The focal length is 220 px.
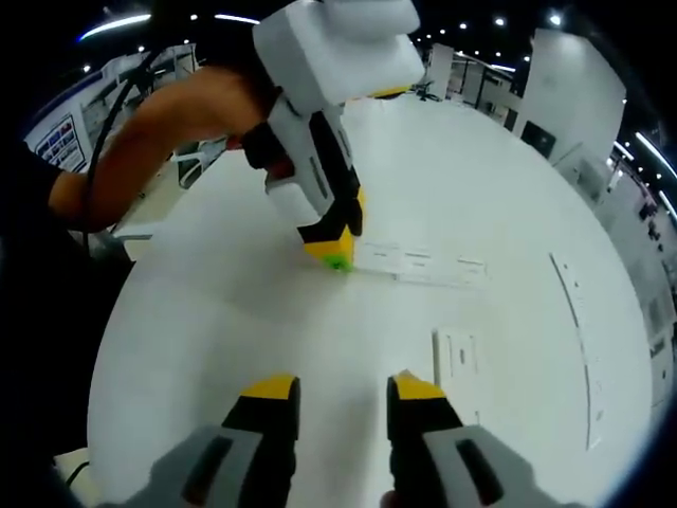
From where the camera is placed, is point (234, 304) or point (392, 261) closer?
point (234, 304)

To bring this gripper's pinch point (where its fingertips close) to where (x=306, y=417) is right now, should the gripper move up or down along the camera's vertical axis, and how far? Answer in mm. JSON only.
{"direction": "down", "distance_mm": 43}

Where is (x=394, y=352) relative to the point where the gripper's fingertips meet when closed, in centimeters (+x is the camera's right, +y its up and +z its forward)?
(2.7, -0.7, 2.5)

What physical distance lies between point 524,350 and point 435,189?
0.239 meters

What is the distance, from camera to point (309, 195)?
109mm

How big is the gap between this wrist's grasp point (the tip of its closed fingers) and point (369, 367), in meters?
0.025

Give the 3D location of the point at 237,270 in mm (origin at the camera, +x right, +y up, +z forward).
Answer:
(-95, -2, 190)

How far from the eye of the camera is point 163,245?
0.207 m

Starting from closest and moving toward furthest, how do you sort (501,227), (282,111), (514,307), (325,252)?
(282,111), (325,252), (514,307), (501,227)

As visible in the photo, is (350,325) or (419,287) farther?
(419,287)

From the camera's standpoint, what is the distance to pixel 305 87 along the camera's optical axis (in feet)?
0.225

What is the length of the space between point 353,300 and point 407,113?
70.5 cm

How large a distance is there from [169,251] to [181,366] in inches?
5.47

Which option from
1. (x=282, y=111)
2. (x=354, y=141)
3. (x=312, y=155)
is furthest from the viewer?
(x=354, y=141)

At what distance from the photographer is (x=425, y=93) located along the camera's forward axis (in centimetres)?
91.2

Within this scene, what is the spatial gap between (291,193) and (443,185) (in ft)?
0.915

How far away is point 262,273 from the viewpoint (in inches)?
7.47

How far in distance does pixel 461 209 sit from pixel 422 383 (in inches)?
9.95

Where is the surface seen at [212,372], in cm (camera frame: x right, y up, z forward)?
(-9.7, -7.7, 13.4)

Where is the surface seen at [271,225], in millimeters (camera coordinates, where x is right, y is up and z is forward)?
(-74, 45, 226)

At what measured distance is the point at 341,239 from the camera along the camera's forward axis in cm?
14.2

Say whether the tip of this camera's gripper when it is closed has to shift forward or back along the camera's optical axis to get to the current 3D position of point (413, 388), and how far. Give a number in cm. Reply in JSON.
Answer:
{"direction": "back", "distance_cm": 3.9}

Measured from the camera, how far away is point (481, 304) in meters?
0.178

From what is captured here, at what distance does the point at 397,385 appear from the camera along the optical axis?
9.3cm

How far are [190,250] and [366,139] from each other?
369mm

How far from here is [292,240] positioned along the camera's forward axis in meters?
0.214

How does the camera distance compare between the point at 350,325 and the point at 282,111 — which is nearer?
the point at 282,111
